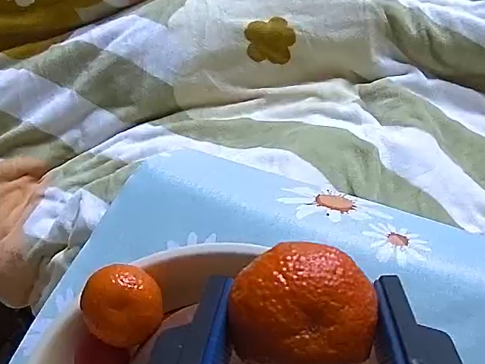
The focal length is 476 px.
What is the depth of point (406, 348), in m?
0.089
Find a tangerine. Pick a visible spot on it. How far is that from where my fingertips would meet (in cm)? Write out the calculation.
Where the fingertips would meet: pixel (303, 303), depth: about 12.9 cm
Tangerine: pixel (303, 313), depth: about 9.9 cm
Forward = object depth - fingertip depth = 9.9 - 12.9 = -3.0 cm
Right of the fingertips: about 0.0 cm
Down from the fingertips: about -0.6 cm
Straight-line distance = sqrt(forward^2 + right^2 + down^2) = sqrt((-3.0)^2 + 0.0^2 + (-0.6)^2) = 3.1 cm
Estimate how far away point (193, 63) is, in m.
0.583
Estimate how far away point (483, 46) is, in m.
0.534
